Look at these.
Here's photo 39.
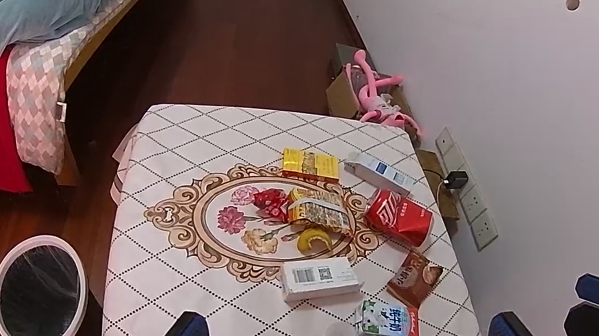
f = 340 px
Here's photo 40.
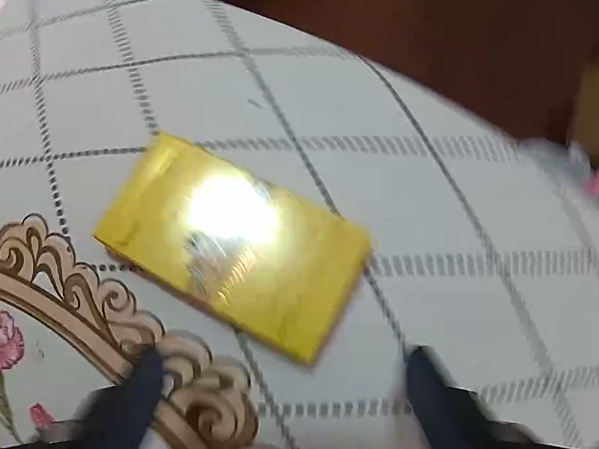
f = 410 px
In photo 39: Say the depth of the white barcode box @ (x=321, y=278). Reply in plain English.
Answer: Maybe 0.465m.
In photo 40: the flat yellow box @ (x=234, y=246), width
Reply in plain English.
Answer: Around 0.055m, I'd say.
